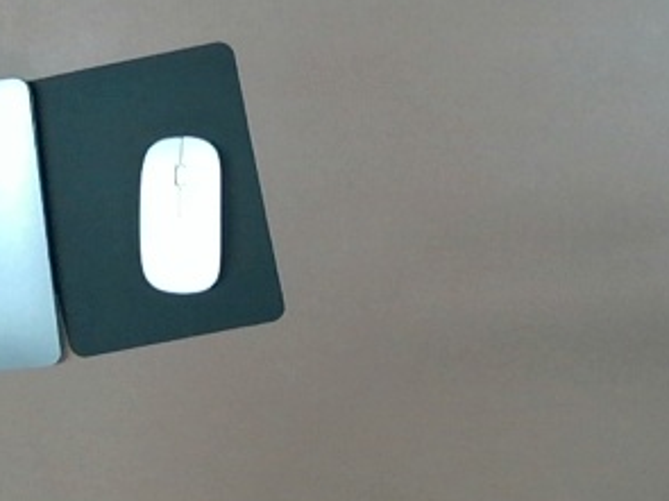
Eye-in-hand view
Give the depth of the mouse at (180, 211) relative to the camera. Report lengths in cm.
62.3

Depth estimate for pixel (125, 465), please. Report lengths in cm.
66.4

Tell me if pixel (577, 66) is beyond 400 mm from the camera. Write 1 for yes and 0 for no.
1

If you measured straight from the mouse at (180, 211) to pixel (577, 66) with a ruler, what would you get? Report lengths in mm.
305

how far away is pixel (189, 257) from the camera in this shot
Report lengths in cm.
63.1

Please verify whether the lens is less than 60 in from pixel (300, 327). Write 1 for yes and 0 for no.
1

